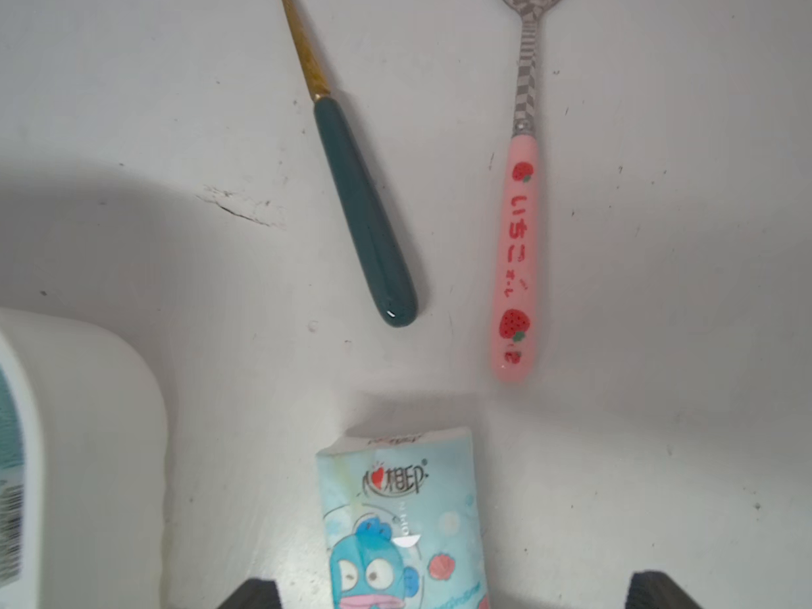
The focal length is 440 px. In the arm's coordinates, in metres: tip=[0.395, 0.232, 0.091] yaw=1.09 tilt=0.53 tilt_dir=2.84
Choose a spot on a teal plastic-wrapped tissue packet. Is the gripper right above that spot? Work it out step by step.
Teal plastic-wrapped tissue packet: at (403, 561)
Spot straight below the gripper: (441, 508)
Error right in the picture ≈ -0.012 m
Error up in the picture ≈ -0.015 m
Picture right, in the arm's axes = (cos(yaw), sin(yaw)) = (cos(1.09), sin(1.09)) = (0.462, 0.887)
Picture up, in the arm's axes = (-sin(yaw), cos(yaw)) = (-0.887, 0.462)
Move = error right × picture right + error up × picture up = -0.012 × (0.462, 0.887) + (-0.015) × (-0.887, 0.462) = (0.008, -0.018) m
Target = tip + move = (0.395, 0.232) + (0.008, -0.018) = (0.403, 0.214) m
Length of the move = √(0.008² + (-0.018)²) = 0.01970 m
Lined up (within 0.02 m)? 0.01970 < 0.02, so yes
